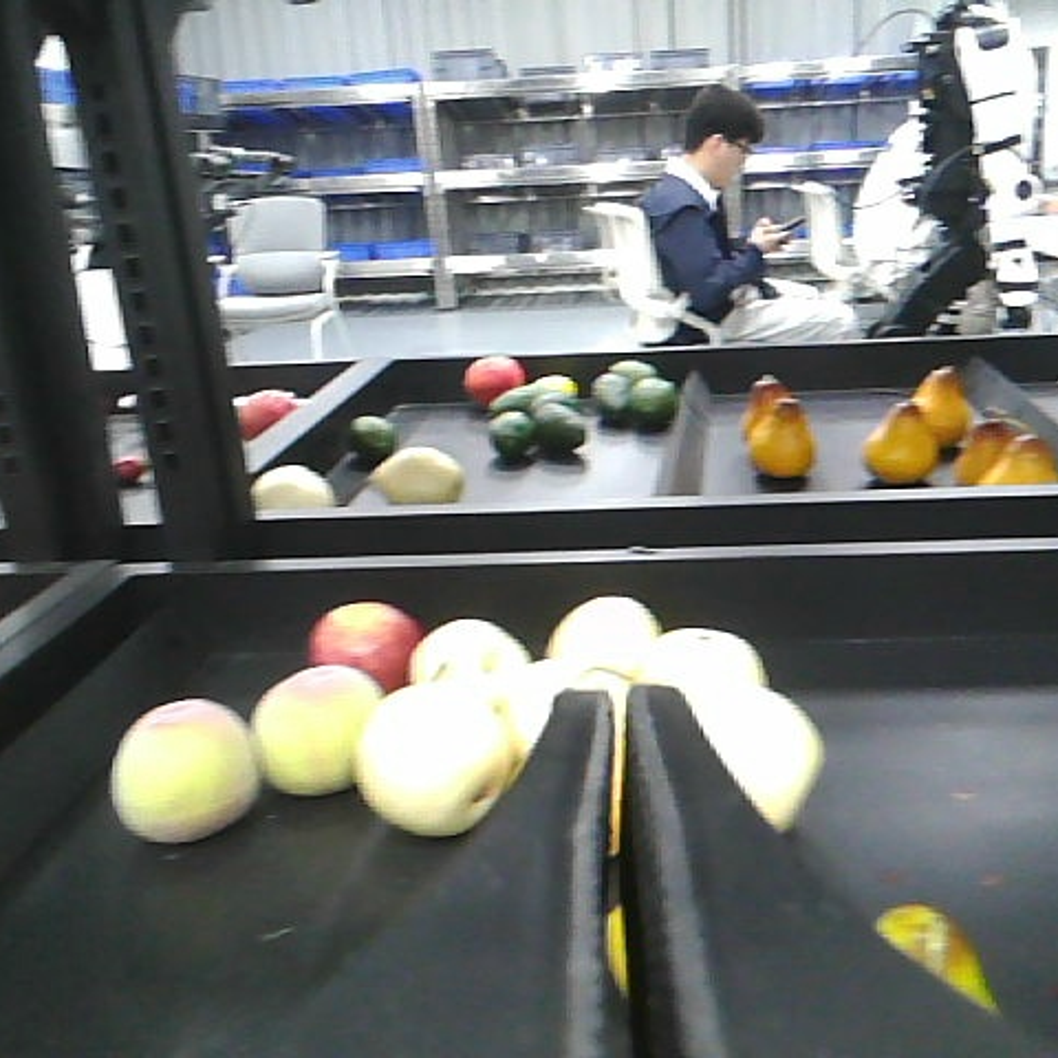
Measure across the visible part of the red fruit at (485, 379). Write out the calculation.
Physical span ≈ 7.9 cm
Edge pixels: (468, 390), (516, 361)
Span in the image = sqrt((516 - 468)^2 + (390 - 361)^2) = 56 px
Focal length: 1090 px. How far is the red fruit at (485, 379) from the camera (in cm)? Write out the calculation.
Depth = focal length * physical span / span in the image = 1090 * 7.9 / 56 = 153.8 cm
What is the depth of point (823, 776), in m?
0.656
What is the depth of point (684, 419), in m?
1.312
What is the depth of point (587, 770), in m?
0.095
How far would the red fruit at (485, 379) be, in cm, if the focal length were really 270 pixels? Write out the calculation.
Depth = focal length * physical span / span in the image = 270 * 7.9 / 56 = 38.1 cm
